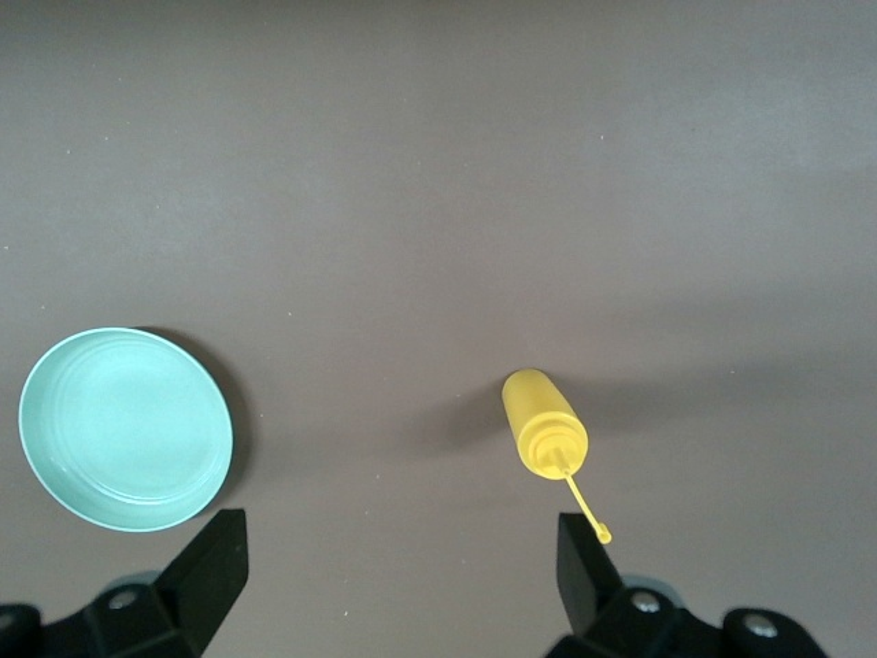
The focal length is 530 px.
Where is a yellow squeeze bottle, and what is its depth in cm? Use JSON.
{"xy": [550, 432], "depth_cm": 34.9}
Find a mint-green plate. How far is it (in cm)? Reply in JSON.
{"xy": [126, 424], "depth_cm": 50.4}
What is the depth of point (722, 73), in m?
0.440
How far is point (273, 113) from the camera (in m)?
0.455
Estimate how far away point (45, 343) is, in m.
0.497
